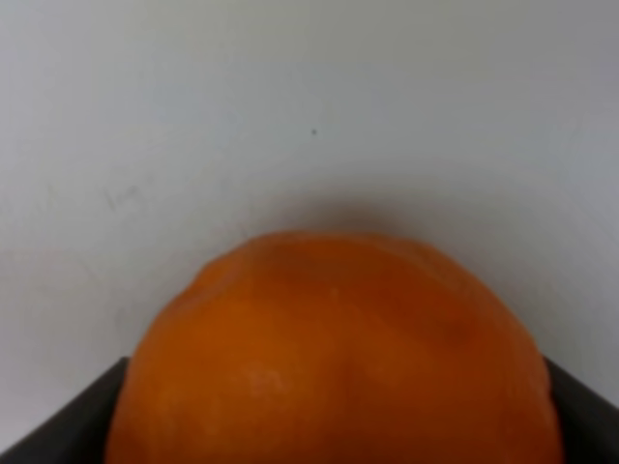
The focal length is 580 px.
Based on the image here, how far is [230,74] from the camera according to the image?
13.1 centimetres

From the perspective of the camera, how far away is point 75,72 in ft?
0.435

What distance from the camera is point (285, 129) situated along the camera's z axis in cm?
13.2

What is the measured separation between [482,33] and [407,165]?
3.3 cm

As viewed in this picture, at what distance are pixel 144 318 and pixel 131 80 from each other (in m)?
0.055

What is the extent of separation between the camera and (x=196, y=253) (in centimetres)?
13.5

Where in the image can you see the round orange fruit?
[334,359]

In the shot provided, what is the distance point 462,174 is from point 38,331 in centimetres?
10.5

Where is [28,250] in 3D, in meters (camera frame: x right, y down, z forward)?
(-0.065, 0.003, 0.138)

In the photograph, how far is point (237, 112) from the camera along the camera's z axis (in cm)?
13.2

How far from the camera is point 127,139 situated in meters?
0.133

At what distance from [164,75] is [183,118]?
0.033 ft

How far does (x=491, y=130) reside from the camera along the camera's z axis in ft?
0.430

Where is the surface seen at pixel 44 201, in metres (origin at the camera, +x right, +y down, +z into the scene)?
(-0.061, -0.008, 0.136)

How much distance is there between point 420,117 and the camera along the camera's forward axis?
0.430 ft
